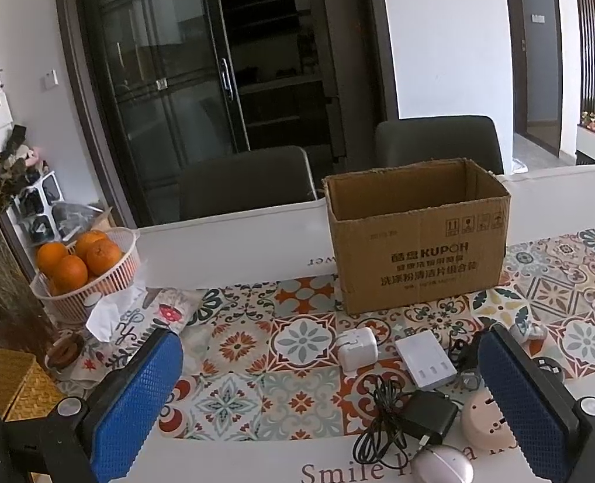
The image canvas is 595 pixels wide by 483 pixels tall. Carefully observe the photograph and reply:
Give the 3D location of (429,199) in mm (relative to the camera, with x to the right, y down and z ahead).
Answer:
(210, -67, 545)

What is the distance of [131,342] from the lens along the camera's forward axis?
1.435 feet

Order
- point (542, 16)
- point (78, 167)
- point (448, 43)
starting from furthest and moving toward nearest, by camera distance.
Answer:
point (542, 16)
point (78, 167)
point (448, 43)

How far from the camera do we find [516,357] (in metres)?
0.082

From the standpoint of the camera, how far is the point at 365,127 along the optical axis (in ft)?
5.814

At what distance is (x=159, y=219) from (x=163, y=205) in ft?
0.348

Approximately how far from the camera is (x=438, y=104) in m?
1.486

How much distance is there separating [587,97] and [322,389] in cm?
305.2

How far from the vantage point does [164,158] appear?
181.8cm

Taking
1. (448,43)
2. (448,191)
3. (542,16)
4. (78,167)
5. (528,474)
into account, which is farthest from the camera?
(542,16)

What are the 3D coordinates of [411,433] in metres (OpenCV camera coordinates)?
(0.111, 0.196, 0.314)

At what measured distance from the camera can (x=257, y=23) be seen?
3.011m

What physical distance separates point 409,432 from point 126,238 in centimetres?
66.6

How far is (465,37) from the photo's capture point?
51.47 inches

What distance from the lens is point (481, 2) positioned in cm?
120.7

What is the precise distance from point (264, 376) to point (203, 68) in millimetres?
1566

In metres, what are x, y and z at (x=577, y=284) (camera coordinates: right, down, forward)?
(0.424, 0.071, 0.425)

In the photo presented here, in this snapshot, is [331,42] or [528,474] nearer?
[528,474]

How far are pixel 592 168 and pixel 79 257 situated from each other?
4.135 ft

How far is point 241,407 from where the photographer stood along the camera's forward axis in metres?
0.396

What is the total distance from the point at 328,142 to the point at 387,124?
2637 millimetres

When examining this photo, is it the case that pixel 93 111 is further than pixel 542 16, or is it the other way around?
pixel 542 16

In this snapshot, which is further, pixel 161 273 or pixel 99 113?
pixel 99 113
